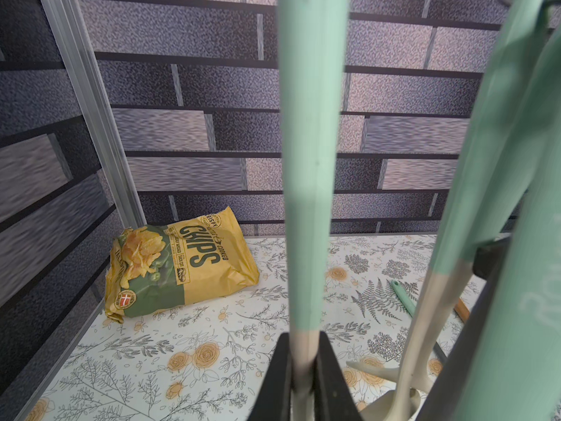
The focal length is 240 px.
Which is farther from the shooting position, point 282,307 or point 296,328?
point 282,307

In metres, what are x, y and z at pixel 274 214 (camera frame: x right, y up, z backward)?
(-0.014, -0.011, -0.644)

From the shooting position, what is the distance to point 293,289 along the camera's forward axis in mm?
60

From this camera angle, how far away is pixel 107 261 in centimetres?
55.1

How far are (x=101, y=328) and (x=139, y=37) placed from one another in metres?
0.49

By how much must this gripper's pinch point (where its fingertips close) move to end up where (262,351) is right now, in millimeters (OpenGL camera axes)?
(-34, -161, -288)

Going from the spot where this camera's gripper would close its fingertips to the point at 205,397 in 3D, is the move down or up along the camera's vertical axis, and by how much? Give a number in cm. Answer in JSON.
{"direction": "down", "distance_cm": 18.9}

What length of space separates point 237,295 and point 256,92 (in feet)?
1.29

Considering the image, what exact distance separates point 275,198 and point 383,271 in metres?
0.31

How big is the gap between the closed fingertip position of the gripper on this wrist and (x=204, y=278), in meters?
0.38

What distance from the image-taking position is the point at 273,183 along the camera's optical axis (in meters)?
0.60

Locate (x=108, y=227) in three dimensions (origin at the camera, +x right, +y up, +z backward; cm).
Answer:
(-37.7, -3.6, -55.8)

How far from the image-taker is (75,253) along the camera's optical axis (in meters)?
0.47

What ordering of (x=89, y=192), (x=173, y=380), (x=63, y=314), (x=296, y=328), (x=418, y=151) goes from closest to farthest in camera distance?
1. (x=296, y=328)
2. (x=173, y=380)
3. (x=63, y=314)
4. (x=89, y=192)
5. (x=418, y=151)

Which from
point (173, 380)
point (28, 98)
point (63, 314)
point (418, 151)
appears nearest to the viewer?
point (173, 380)

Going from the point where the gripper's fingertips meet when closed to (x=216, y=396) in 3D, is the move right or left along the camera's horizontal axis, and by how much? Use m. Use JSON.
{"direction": "left", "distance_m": 0.094}

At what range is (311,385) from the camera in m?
0.08

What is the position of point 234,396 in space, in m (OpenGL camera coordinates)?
(-0.062, -0.240, -0.333)

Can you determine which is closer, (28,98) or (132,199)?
(28,98)

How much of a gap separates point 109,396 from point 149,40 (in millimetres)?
545

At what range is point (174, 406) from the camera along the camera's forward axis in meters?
0.33

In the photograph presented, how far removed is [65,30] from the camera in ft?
1.41

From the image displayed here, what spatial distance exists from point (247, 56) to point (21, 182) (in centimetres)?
40.7

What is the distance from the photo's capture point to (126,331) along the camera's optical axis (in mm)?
419

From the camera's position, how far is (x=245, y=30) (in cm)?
45.1

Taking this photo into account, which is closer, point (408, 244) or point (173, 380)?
point (173, 380)

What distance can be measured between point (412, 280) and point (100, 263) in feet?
2.20
